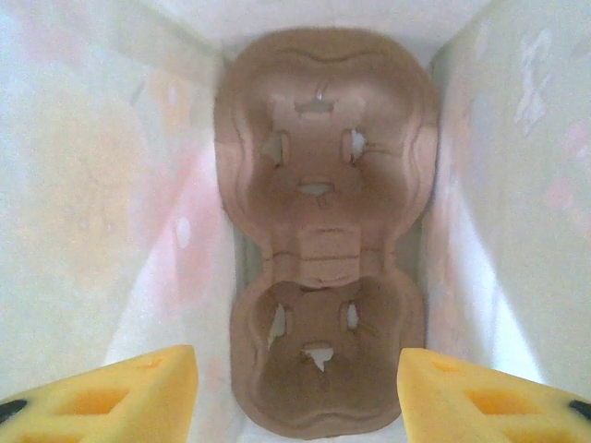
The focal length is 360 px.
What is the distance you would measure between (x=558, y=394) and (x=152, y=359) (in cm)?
8.2

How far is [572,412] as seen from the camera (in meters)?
0.060

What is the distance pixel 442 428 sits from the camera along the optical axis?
0.067m

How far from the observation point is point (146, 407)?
6.5cm

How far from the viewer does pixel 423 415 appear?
76 mm

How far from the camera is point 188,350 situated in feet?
0.288

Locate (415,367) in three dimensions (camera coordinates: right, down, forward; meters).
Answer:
(0.027, 0.032, 0.080)

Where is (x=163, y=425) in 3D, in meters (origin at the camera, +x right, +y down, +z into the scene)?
(-0.027, 0.041, 0.073)

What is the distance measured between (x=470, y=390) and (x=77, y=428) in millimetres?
69

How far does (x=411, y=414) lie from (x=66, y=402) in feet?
0.236

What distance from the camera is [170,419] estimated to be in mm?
76

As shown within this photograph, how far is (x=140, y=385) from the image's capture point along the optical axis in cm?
6.9

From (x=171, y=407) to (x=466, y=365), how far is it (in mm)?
64

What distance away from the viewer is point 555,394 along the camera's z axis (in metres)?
0.066

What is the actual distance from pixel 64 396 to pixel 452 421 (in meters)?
0.070

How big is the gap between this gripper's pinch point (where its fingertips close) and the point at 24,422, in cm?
5.7

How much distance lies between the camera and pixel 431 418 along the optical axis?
7.1 centimetres

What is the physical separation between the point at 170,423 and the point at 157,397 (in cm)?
1.1

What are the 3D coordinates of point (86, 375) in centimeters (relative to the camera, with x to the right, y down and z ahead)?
(-4.2, 3.1, 7.3)
